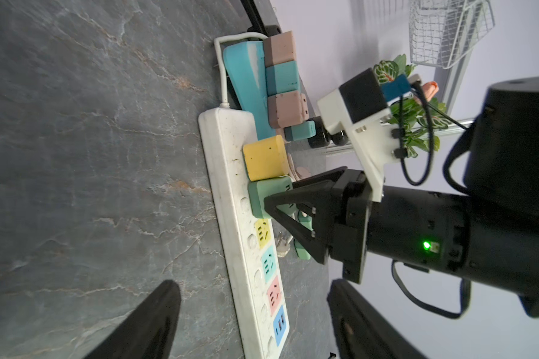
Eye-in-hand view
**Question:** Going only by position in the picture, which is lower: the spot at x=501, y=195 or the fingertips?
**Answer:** The fingertips

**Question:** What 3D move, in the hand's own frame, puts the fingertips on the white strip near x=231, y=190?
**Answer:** Left 0.020 meters, down 0.022 meters, forward 0.121 meters

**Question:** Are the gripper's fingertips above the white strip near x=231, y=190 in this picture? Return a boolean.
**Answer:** False

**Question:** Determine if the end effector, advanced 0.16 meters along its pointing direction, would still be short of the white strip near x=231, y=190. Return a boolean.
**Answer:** False

